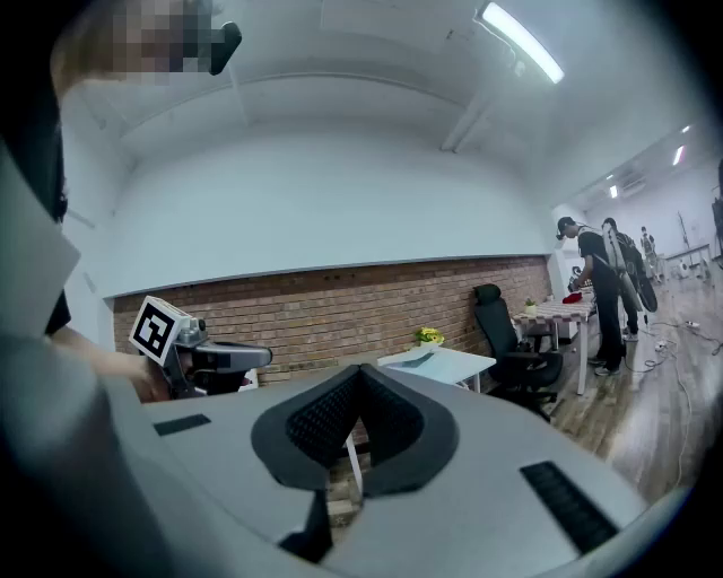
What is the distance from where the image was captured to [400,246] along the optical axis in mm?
1192

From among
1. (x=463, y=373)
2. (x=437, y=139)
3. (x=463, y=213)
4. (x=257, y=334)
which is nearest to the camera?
(x=463, y=373)

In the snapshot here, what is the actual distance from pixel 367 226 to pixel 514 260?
1842mm

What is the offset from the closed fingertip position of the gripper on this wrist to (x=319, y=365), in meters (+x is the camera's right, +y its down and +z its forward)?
(-0.291, 0.481, 0.961)

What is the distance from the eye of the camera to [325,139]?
124.8 cm

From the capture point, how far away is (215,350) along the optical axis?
0.564ft

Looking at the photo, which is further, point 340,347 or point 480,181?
point 480,181

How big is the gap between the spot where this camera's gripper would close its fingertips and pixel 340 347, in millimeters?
1085

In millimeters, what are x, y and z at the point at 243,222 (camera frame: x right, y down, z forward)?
(-829, -435, 999)

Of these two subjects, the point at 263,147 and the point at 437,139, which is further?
the point at 437,139

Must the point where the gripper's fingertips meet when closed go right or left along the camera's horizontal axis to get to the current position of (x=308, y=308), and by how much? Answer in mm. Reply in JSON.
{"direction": "left", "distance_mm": 364}

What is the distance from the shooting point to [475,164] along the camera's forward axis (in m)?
1.64

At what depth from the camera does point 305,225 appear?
1.08 m

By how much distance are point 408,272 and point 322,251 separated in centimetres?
67.4

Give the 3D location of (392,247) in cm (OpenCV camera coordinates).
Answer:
(20.4, -26.9, 117.7)

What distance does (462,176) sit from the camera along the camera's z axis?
4.978ft

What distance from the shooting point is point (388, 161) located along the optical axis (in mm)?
1327

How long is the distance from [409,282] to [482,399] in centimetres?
128.1

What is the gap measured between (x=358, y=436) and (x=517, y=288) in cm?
219.1

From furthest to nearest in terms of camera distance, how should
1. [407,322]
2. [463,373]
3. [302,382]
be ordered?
[407,322] → [463,373] → [302,382]

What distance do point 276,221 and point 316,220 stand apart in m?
0.28

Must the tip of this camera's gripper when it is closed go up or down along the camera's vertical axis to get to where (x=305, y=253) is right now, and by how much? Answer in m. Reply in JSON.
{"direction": "up", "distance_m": 0.261}

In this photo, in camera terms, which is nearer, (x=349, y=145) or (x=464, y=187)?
(x=349, y=145)

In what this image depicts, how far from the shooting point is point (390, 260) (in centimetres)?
115.8

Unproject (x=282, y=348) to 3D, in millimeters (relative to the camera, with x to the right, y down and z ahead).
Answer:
(-537, 417, 1040)

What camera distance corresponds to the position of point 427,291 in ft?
4.33

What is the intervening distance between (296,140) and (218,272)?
1.29 meters
